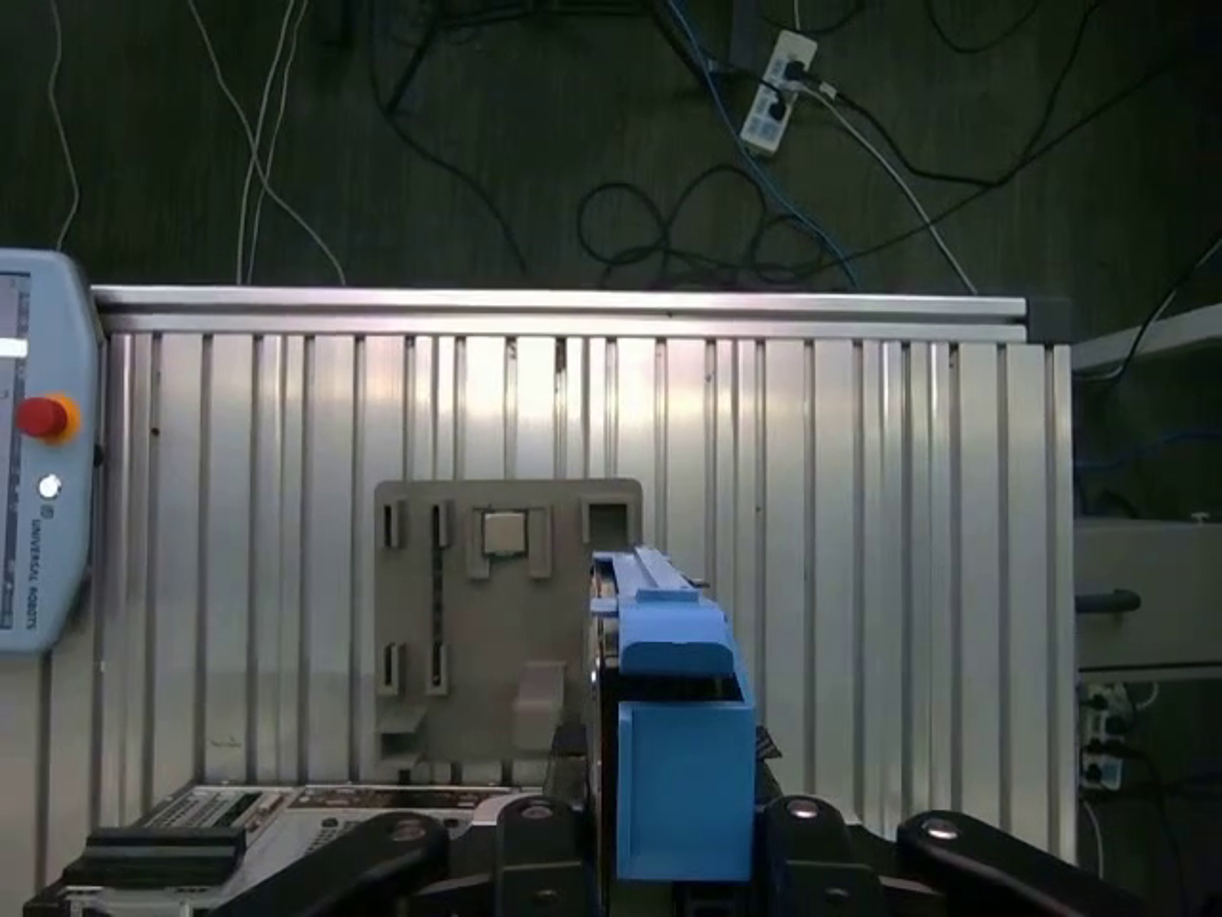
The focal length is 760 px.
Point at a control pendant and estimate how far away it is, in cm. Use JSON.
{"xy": [39, 476], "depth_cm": 54.9}
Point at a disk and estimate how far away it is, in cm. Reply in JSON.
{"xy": [676, 767], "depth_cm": 11.1}
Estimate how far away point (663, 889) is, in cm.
11.3
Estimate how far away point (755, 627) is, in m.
0.601
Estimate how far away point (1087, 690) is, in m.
1.422
